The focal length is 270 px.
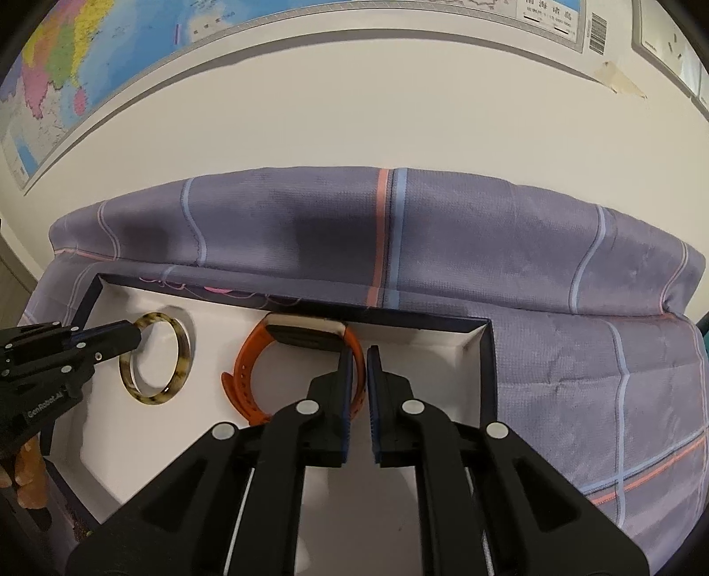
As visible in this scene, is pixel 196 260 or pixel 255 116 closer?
pixel 255 116

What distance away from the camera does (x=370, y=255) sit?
20.1 centimetres

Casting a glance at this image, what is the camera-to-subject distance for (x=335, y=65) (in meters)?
0.12

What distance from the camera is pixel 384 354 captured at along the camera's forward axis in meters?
0.14

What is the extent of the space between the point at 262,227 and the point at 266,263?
0.110 ft

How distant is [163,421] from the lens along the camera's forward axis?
0.392ft

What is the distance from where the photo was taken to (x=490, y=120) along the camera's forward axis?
130 mm

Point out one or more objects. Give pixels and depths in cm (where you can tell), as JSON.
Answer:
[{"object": "map", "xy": [67, 67]}, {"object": "purple cloth", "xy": [554, 288], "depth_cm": 18.0}, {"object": "orange watch", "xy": [248, 363], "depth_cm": 13.3}]

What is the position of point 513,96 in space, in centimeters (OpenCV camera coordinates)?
(9.3, -11.2, 11.2)

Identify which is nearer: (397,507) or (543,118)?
(397,507)

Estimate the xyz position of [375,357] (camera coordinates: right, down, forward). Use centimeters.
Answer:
(0.8, 3.0, 11.0)

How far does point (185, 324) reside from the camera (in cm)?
15.3

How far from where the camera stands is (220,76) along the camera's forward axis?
0.407 feet

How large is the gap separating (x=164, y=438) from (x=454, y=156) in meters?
0.26

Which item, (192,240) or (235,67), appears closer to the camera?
(235,67)

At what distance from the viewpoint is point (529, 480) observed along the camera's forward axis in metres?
0.05

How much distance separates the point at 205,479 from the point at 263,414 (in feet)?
0.23

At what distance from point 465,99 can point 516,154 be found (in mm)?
51
